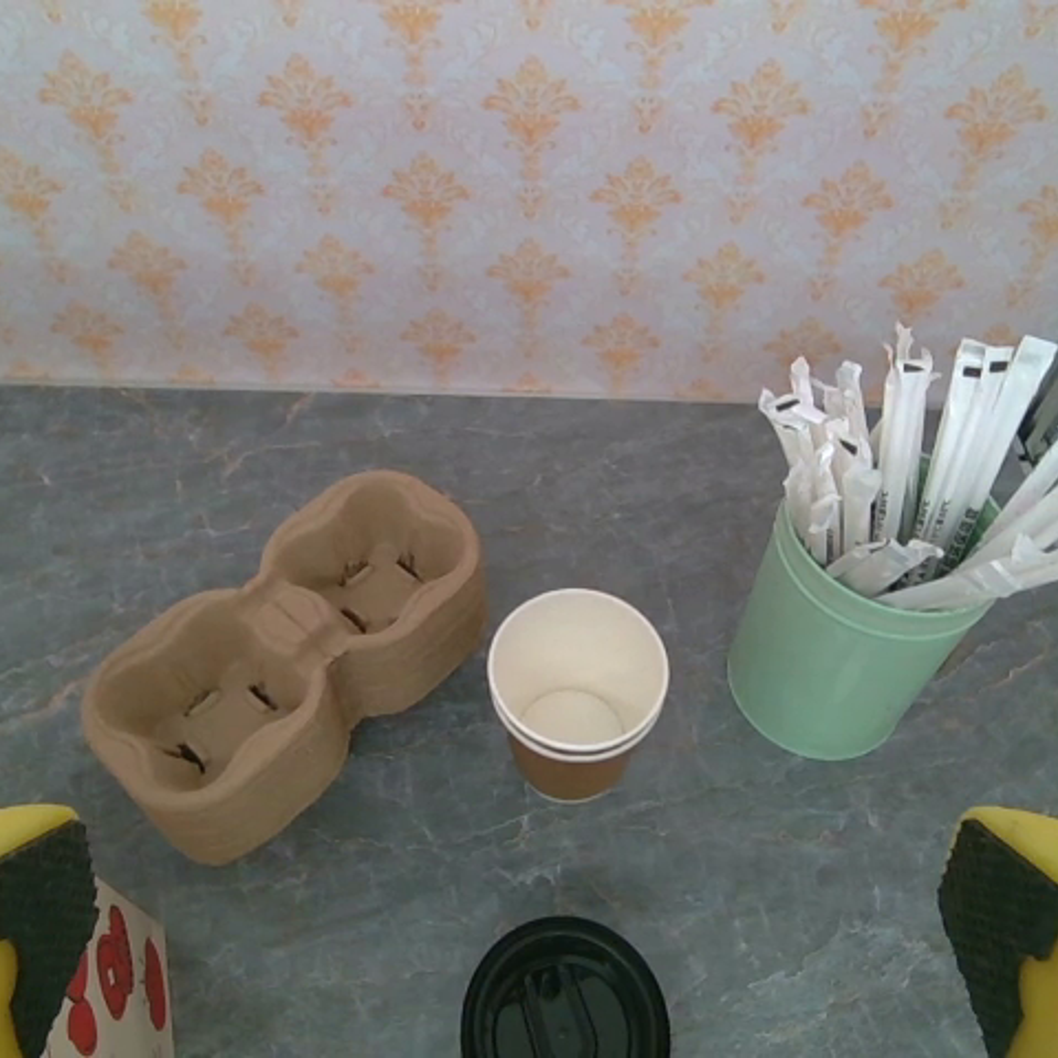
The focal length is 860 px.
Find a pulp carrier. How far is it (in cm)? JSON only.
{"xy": [287, 662], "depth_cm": 42.6}
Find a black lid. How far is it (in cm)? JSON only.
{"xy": [565, 1003], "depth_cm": 38.6}
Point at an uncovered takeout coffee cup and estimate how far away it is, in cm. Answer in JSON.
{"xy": [576, 702], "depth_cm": 50.1}
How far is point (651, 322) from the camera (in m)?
0.661
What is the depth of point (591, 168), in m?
0.569
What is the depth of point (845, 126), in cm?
53.9
